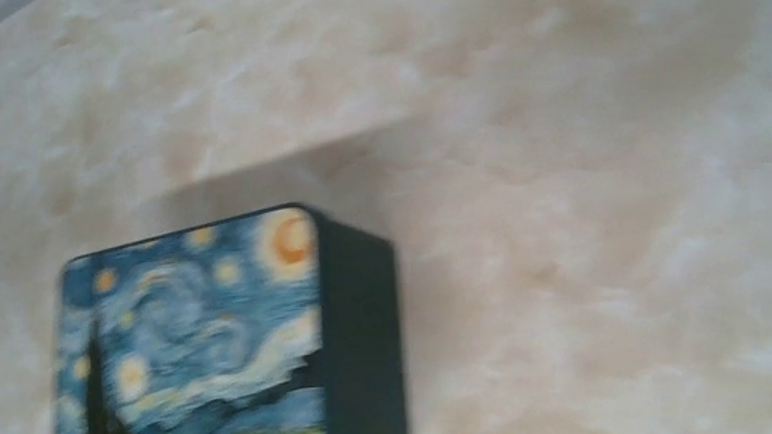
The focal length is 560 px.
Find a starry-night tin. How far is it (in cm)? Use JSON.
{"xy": [230, 345], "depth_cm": 24.4}
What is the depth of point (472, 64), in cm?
29.8
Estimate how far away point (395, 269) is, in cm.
29.7
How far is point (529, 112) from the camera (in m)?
0.281
